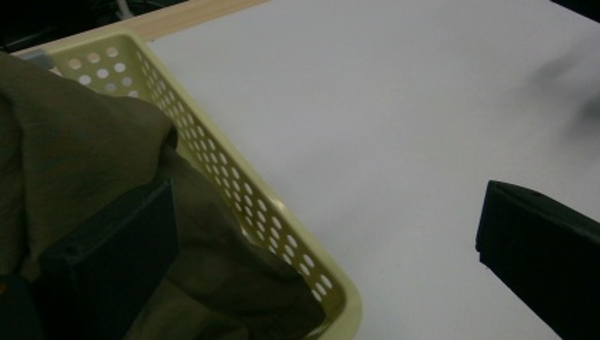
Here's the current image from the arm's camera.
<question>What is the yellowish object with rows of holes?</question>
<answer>A plastic basket</answer>
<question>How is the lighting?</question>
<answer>The lighting is dim, with soft shadows on the surface.</answer>
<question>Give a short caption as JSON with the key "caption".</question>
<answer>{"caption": "Olive-green cloth in a yellow-green plastic basket on a white surface"}</answer>
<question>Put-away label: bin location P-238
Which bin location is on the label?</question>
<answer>The label gives bin location P-238.</answer>
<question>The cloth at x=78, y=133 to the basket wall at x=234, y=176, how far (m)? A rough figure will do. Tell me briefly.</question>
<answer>Looks like 0.10 m.</answer>
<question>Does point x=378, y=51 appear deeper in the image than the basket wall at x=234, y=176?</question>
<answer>Yes.</answer>
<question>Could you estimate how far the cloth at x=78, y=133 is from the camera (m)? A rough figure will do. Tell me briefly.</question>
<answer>Roughly 0.12 m from the viewpoint.</answer>
